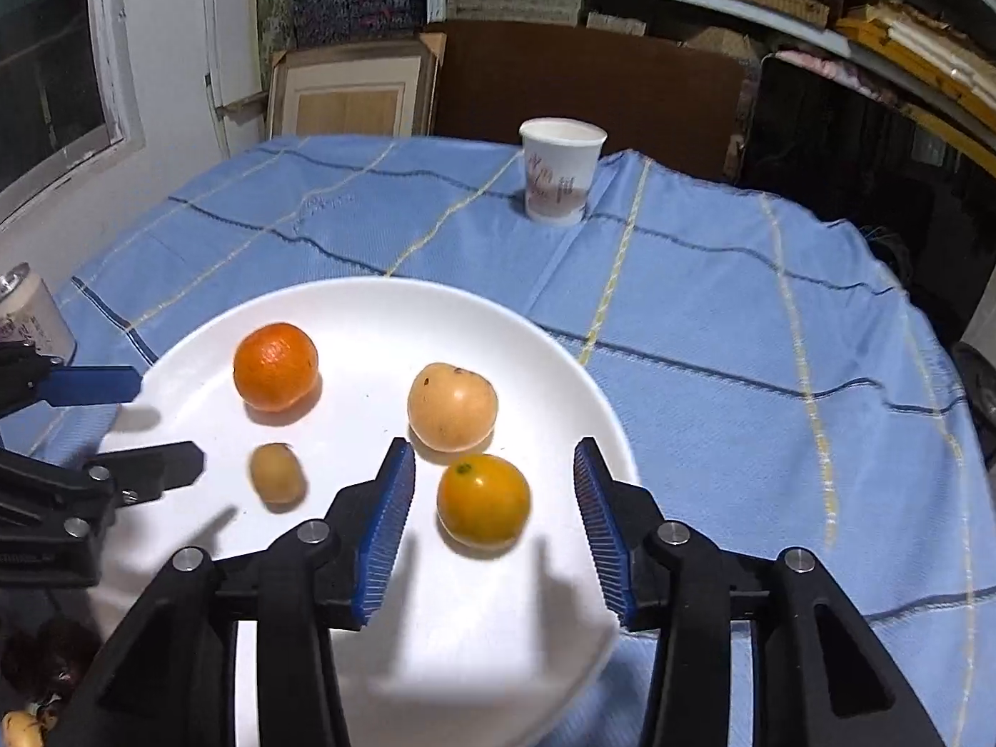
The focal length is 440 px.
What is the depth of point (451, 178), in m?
0.446
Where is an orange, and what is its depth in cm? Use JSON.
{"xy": [277, 358], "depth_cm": 19.1}
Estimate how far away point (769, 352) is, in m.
0.271
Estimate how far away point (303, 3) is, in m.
1.124
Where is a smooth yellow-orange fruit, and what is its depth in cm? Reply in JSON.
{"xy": [483, 494], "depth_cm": 15.1}
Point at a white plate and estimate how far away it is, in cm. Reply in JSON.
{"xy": [471, 658], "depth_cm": 13.2}
